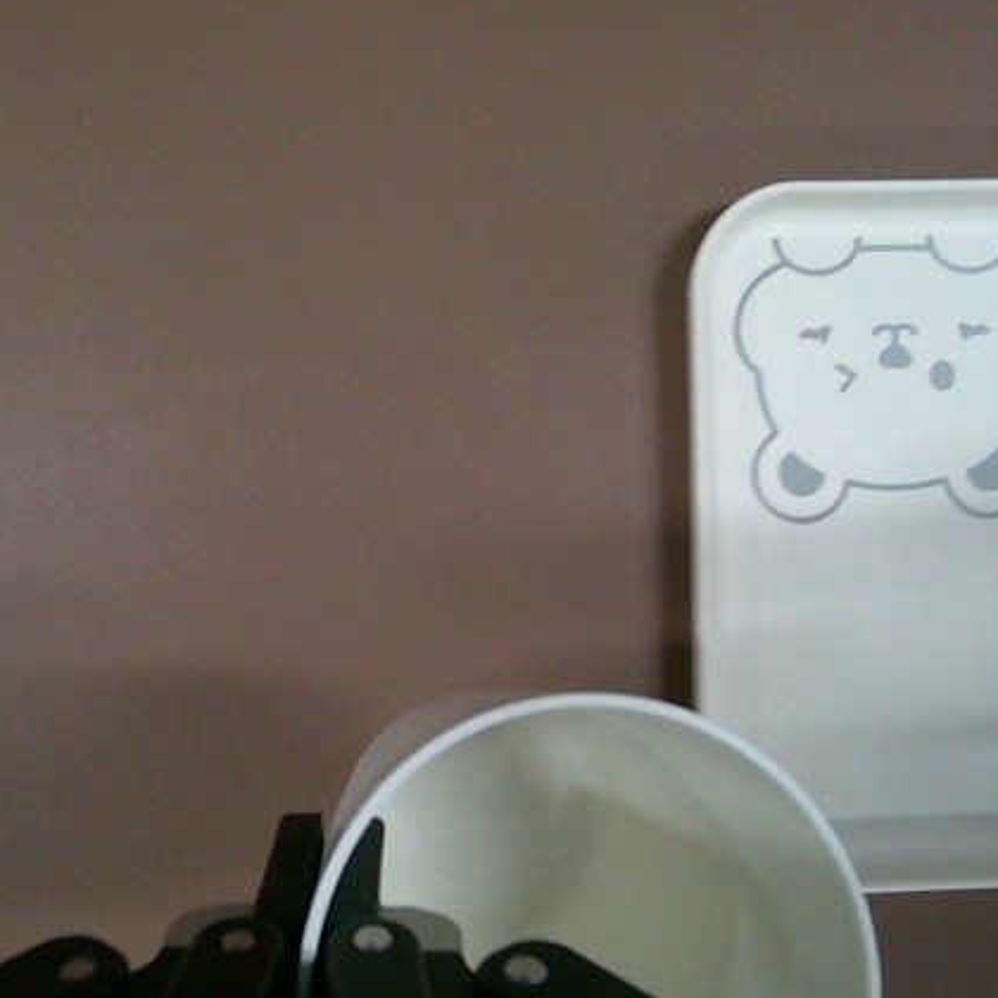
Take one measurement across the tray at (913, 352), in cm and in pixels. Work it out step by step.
Physical span ≈ 22.1 cm
Edge pixels: (914, 181), (914, 887)
Span in pixels = 887 - 181 = 706 px
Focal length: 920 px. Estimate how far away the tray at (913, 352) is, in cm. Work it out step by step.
Distance = focal length · physical span / span in pixels = 920 · 22.1 / 706 = 28.8 cm
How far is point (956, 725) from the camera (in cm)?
29.5
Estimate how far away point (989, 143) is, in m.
0.29
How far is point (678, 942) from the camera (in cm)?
17.7
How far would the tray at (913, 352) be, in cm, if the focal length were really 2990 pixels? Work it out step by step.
Distance = focal length · physical span / span in pixels = 2990 · 22.1 / 706 = 93.6 cm
